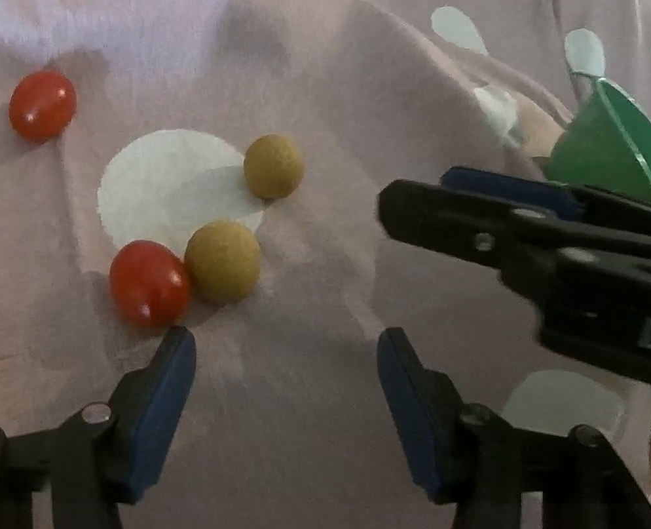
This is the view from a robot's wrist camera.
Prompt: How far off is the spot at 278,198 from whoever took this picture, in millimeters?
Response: It's roughly 161 mm from the lens.

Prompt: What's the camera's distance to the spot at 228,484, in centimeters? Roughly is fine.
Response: Approximately 11 cm.

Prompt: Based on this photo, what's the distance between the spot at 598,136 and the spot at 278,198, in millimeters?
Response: Somewhere around 184 mm.

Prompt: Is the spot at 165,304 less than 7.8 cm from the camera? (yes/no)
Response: no

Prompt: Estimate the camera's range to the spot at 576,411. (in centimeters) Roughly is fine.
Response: The depth is 14 cm.

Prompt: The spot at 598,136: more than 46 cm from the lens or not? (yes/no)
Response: no

